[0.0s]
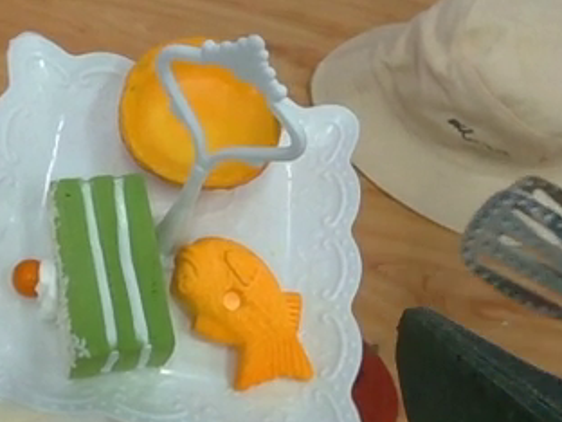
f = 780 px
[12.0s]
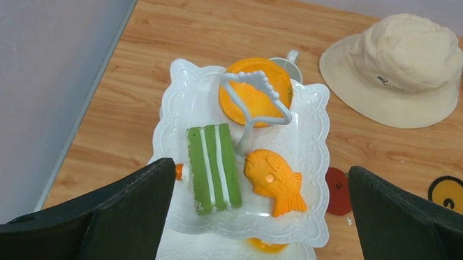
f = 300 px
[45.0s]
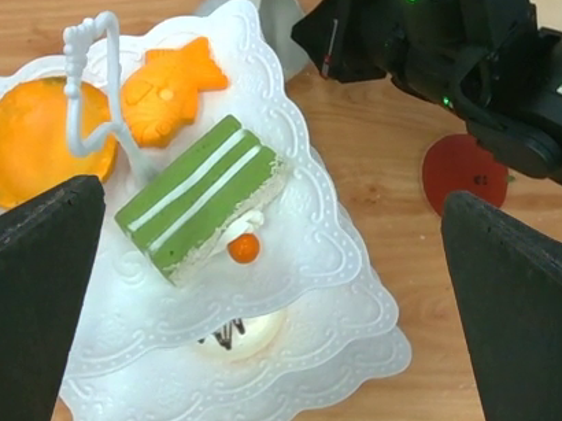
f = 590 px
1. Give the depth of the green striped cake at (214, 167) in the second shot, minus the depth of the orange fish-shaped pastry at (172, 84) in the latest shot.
-48 millimeters
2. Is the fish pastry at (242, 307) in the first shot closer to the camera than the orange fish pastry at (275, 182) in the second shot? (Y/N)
N
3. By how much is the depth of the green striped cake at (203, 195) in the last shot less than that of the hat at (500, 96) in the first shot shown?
326 millimeters
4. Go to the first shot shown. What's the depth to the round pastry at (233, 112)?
Roughly 289 millimeters
